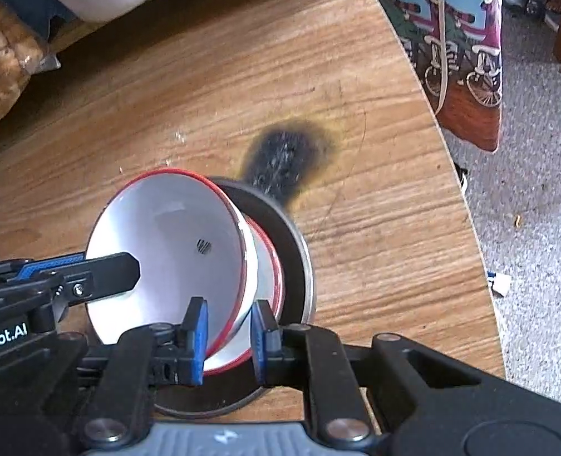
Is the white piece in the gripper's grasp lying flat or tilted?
Tilted.
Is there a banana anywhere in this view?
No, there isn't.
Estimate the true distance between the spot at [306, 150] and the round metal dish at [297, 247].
3.5 inches
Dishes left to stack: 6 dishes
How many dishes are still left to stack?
There are 6 dishes left to stack.
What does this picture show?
A black gripper holds a tilted white dish with a red rim above a similar dish and a dark round one on a wood-grain surface.
